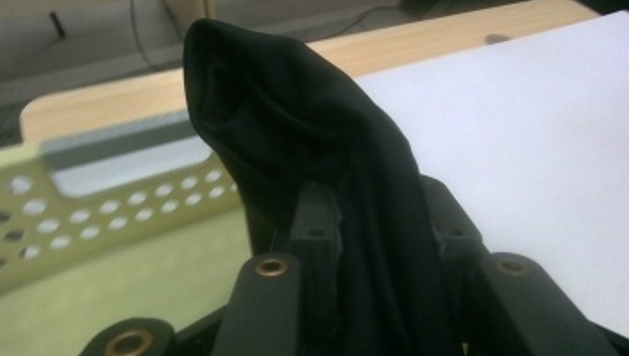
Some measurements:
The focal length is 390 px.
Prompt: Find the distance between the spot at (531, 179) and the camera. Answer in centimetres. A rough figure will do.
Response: 32 centimetres

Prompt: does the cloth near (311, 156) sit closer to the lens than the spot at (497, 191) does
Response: Yes

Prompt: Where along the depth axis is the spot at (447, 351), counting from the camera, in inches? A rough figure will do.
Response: 3 inches

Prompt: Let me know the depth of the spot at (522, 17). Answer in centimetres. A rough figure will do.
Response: 57 centimetres

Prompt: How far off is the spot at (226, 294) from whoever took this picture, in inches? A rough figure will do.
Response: 9 inches

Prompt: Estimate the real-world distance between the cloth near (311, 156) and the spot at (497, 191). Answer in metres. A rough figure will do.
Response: 0.25 metres

